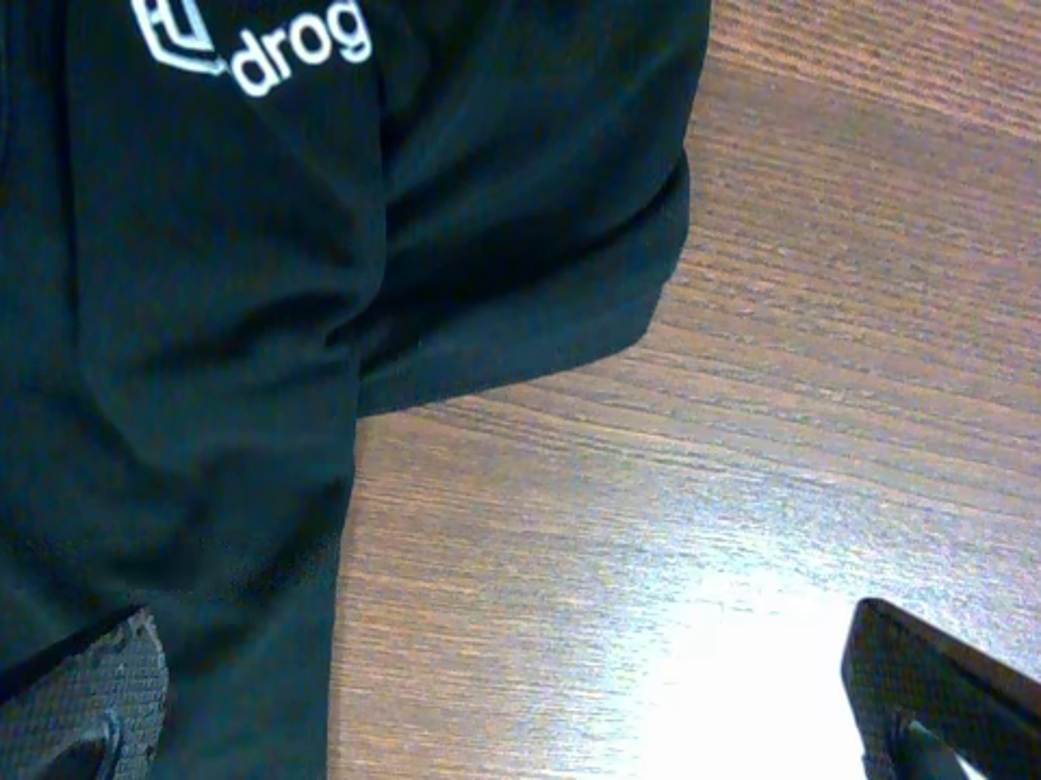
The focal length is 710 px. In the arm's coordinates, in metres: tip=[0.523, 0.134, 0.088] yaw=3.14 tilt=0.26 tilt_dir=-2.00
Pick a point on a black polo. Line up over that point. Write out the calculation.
Black polo: at (139, 326)
Where the gripper would land: (466, 442)
Offset right in the image ≈ -0.071 m
Offset up in the image ≈ 0.034 m
Image right, in the arm's axes = (cos(yaw), sin(yaw)) = (cos(3.14), sin(3.14)) = (-1.000, 0.002)
Image up, in the arm's axes = (-sin(yaw), cos(yaw)) = (-0.002, -1.000)
Move = offset right * image right + offset up * image up = -0.071 * (-1.000, 0.002) + 0.034 * (-0.002, -1.000) = (0.071, -0.034) m
Goal = tip + move = (0.523, 0.134) + (0.071, -0.034) = (0.594, 0.100) m
Distance to move = sqrt(0.071^2 + (-0.034)^2) = 0.079 m
Lined up before moving (within 0.02 m)? 0.079 >= 0.02, so no
